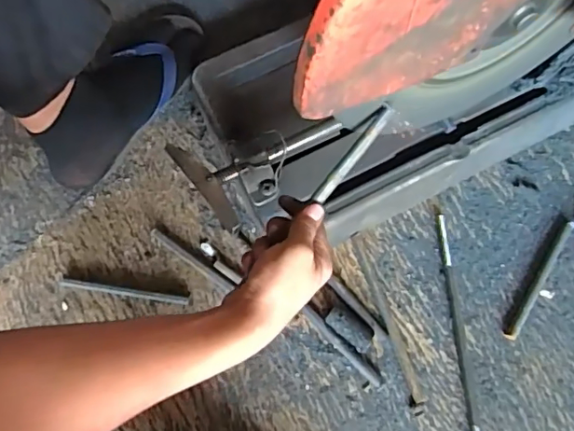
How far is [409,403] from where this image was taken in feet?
1.849

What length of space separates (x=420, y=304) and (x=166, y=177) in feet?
1.145

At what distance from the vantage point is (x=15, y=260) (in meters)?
0.652

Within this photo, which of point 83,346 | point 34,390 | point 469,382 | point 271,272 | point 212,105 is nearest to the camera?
point 34,390

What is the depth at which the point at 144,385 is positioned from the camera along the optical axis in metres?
0.330

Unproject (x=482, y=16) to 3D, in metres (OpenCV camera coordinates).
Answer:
(0.125, -0.128, 0.328)

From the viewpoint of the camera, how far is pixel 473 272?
0.604 meters

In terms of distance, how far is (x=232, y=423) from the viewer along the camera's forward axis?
22.59 inches

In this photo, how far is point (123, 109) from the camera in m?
0.628

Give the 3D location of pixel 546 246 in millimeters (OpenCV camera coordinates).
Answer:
(310, 37, 605)

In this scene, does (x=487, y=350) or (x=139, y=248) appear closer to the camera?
(x=487, y=350)

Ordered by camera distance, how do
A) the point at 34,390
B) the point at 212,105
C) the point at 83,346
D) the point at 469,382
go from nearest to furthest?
the point at 34,390
the point at 83,346
the point at 469,382
the point at 212,105

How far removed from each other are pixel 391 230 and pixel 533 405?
247 mm

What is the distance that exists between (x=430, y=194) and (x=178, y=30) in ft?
1.276

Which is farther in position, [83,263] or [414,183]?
[83,263]

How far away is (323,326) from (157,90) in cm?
34.6

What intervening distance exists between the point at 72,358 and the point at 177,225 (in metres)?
0.344

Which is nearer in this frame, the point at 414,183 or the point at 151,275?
the point at 414,183

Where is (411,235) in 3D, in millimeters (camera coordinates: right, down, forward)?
(151, 24, 623)

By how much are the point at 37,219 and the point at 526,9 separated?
1.916 ft

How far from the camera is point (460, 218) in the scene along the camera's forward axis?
0.626 meters

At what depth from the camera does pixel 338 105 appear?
358 millimetres

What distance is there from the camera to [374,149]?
1.929 ft
